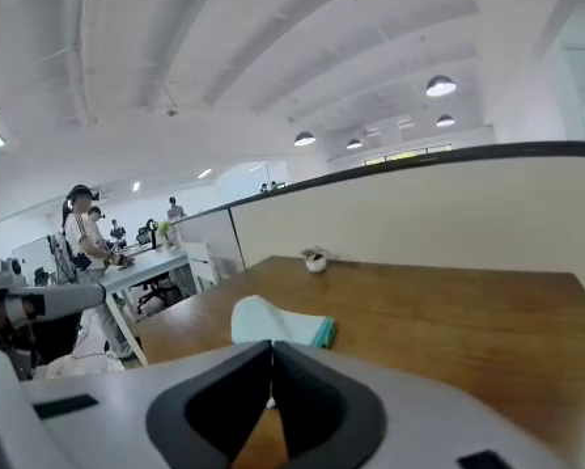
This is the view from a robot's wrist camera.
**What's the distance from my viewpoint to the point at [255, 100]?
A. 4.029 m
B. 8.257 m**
A. 4.029 m

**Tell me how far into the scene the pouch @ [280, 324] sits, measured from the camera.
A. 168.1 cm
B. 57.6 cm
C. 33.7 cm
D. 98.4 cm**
C. 33.7 cm

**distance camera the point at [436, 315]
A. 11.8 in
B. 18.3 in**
A. 11.8 in

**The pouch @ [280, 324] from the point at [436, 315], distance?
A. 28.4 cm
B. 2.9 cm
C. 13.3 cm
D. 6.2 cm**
A. 28.4 cm

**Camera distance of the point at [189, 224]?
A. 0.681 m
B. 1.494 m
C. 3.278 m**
B. 1.494 m

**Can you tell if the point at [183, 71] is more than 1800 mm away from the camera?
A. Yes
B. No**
A. Yes

